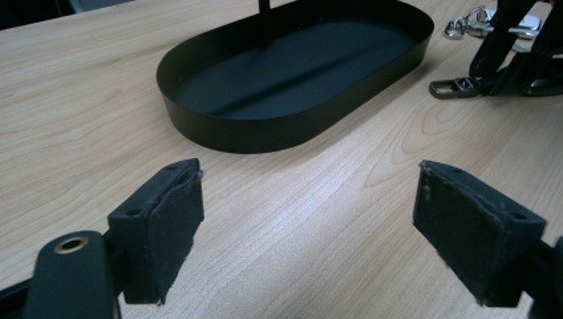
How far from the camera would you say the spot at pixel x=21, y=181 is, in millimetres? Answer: 188
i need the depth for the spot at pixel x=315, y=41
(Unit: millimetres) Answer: 325
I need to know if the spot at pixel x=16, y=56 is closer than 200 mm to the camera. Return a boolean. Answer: False
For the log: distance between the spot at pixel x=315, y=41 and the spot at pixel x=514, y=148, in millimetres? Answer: 216
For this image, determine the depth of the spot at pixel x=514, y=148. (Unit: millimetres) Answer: 208
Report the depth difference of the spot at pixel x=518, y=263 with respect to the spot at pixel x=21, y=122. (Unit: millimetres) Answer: -166
